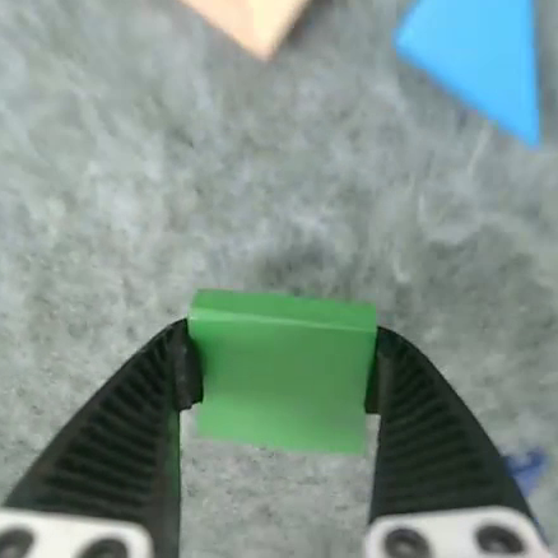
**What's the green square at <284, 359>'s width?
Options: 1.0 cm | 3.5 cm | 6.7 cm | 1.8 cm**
3.5 cm

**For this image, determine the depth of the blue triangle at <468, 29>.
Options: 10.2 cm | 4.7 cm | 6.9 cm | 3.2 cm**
10.2 cm

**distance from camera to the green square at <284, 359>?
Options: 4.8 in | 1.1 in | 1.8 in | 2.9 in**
4.8 in

